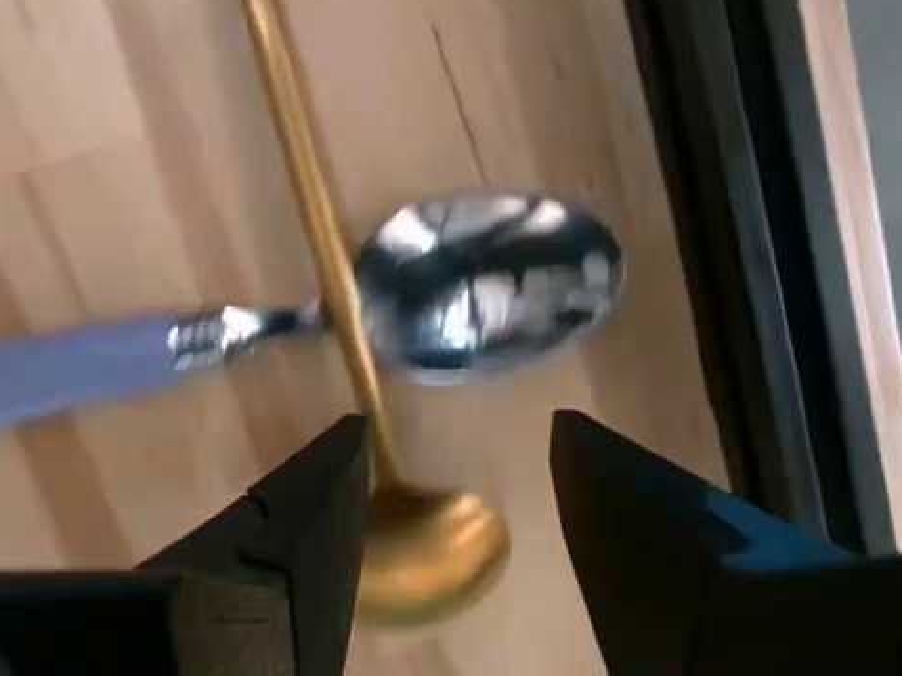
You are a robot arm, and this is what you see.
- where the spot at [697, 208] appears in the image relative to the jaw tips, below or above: above
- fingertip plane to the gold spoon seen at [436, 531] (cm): 0.9
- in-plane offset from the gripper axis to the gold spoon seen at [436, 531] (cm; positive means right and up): (-0.4, -2.7)
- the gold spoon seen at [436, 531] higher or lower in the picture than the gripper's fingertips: lower
